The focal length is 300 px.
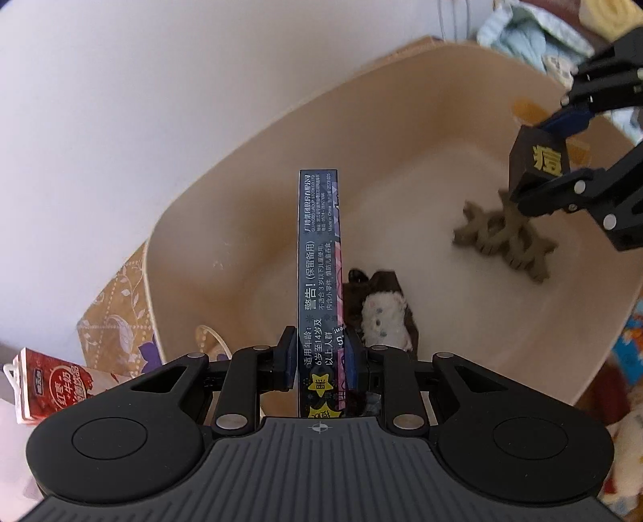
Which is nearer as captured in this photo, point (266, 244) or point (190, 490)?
point (190, 490)

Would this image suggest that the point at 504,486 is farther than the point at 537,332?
No

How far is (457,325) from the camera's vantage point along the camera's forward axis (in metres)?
0.192

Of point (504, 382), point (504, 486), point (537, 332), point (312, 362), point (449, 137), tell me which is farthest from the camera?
point (449, 137)

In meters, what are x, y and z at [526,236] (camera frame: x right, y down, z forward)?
(0.154, -0.026, 0.189)

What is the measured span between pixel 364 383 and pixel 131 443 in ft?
0.244

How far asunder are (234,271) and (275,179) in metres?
0.078

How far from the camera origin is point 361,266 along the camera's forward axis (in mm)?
228

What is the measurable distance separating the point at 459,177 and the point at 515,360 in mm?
157

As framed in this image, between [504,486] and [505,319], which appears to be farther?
[505,319]

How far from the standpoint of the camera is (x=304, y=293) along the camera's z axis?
0.129 metres

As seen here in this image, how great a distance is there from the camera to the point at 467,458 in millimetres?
47

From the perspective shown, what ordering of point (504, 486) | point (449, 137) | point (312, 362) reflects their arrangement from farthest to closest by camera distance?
point (449, 137) > point (312, 362) > point (504, 486)

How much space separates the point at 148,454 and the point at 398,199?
0.240 meters

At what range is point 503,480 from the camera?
39 millimetres

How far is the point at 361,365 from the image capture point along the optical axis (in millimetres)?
99

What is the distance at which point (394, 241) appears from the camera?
8.98 inches

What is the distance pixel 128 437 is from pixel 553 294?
0.253 metres

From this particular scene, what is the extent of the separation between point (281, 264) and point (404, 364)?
169 mm

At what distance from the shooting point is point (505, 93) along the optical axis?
0.579 feet

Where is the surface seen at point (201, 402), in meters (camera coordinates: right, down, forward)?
(-0.038, 0.041, 0.081)

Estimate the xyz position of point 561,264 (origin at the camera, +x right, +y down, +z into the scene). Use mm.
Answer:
(187, -5, 180)

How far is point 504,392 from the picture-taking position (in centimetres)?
6.6
